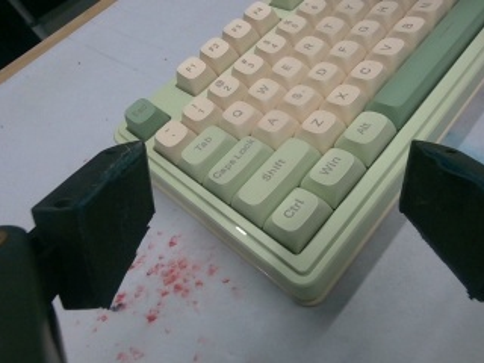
> Give me the width of the Ctrl key located at <297, 220>, please.
A. 32 mm B. 16 mm
B
> I want to know how far the keyboard located at <280, 124> is from the Ctrl key located at <297, 220>.
A. 98 mm B. 196 mm C. 49 mm D. 24 mm
C
> Between the keyboard and the Ctrl key located at <297, 220>, which is further from where the shot was taken?
A. the keyboard B. the Ctrl key
A
> What is the depth value of the green space bar?
A. 143 mm B. 261 mm
A
